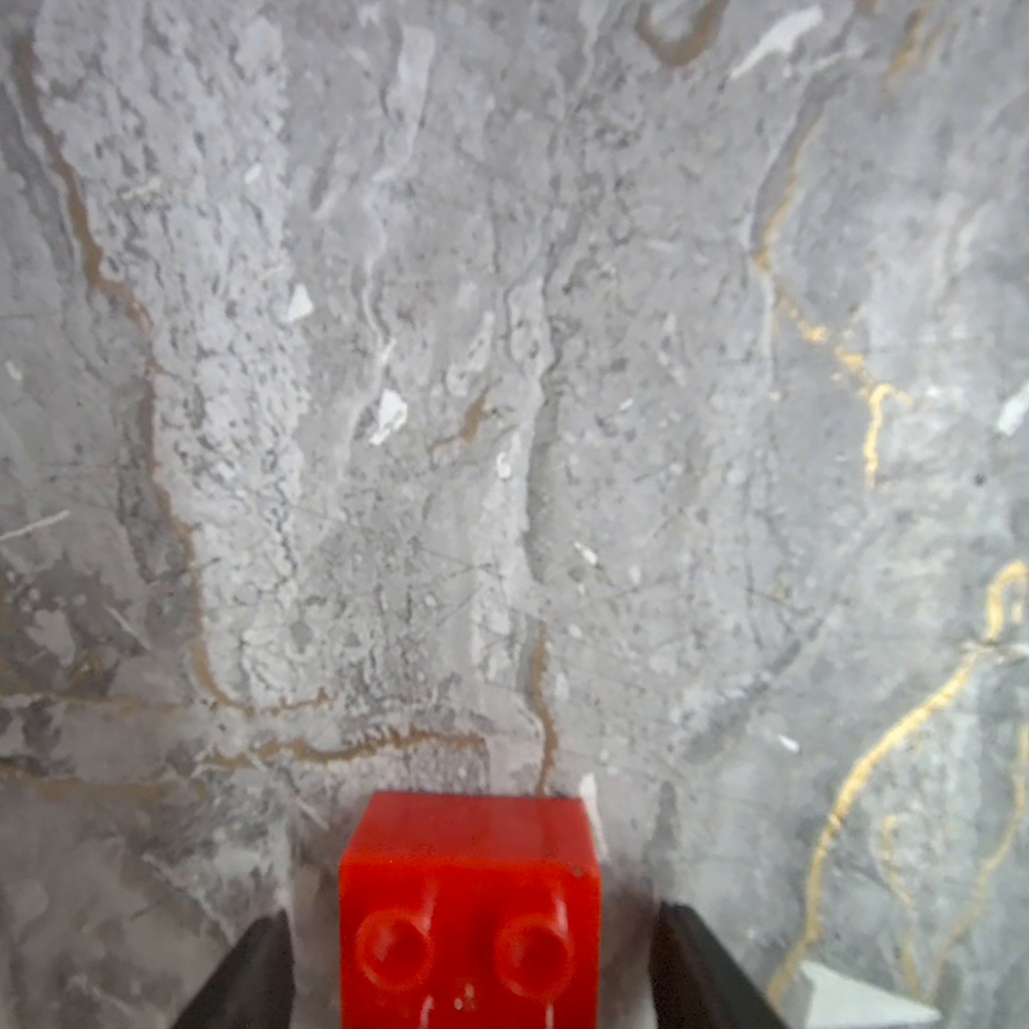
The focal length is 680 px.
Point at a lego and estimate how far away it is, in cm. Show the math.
Position in the image: (467, 879)
Edge pixels: (341, 969), (597, 969)
Size in the image = 597 − 341 = 256 px
Actual size ≈ 3.0 cm
Distance = focal length × actual size ÷ size in the image = 680 × 3.0 ÷ 256 = 8.0 cm
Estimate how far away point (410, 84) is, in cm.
9.1
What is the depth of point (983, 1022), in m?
0.095
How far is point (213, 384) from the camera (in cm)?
9.5
